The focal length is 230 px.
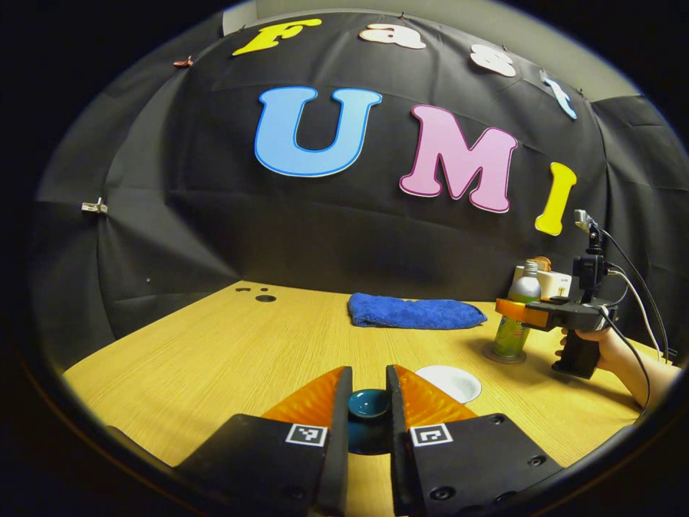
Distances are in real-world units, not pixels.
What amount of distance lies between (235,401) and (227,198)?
55.4 centimetres

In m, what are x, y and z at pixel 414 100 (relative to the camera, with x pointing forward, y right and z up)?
(0.488, 0.184, 0.518)

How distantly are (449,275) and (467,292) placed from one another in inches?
4.17

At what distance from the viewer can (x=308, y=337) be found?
0.37m

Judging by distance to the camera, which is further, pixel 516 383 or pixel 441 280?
pixel 441 280

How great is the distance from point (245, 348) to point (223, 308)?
0.611 feet

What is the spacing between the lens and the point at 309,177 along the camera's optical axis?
54.6cm

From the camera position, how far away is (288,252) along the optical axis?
0.61 m

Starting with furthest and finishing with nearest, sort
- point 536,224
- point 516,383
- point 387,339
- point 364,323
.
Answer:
point 536,224, point 364,323, point 387,339, point 516,383

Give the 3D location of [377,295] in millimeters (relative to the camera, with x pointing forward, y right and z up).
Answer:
(649, 95, -121)

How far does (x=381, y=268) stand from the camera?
623 mm

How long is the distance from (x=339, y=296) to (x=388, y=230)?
24.3cm

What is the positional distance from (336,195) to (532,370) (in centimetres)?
60.5

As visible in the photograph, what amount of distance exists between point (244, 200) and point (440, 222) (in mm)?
535

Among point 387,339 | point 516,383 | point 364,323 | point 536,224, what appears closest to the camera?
point 516,383

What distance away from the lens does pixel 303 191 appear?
0.56m

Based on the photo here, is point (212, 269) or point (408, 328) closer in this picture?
point (408, 328)

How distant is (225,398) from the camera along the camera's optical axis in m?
0.17

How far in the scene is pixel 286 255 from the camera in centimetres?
61.5

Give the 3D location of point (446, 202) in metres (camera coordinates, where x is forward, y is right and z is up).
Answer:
(0.564, 0.273, 0.177)

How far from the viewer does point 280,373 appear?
251 mm

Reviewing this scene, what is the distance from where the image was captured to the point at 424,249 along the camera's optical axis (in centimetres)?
60.5

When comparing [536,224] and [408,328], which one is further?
[536,224]
